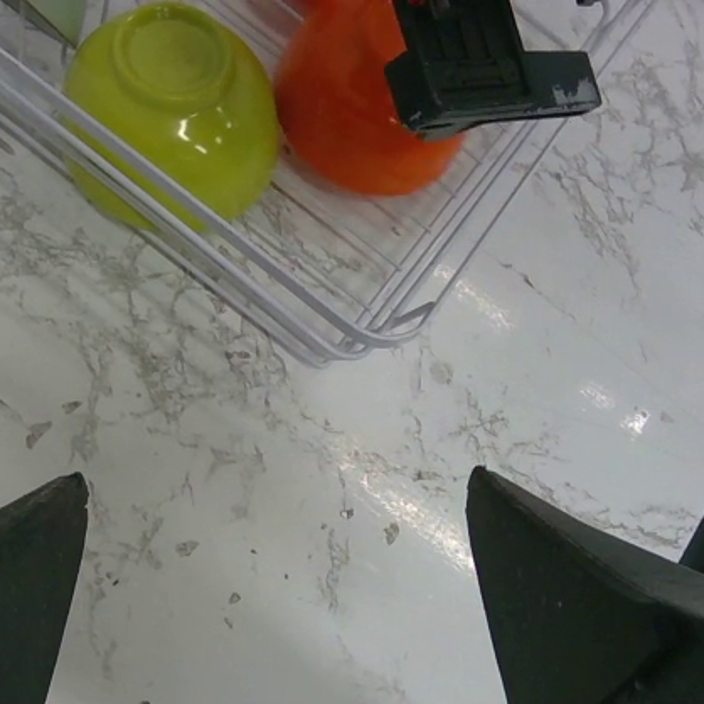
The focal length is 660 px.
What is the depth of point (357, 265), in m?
0.371
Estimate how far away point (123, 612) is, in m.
0.311
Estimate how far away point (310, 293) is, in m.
0.362
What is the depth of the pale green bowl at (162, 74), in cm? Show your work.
Physical size ≈ 7.2 cm
Edge pixels: (143, 155), (236, 35)
Size in the image = sqrt((236 - 143)^2 + (155 - 35)^2) = 152 px
Depth = focal length * physical size / size in the image = 660 * 7.2 / 152 = 31.3 cm
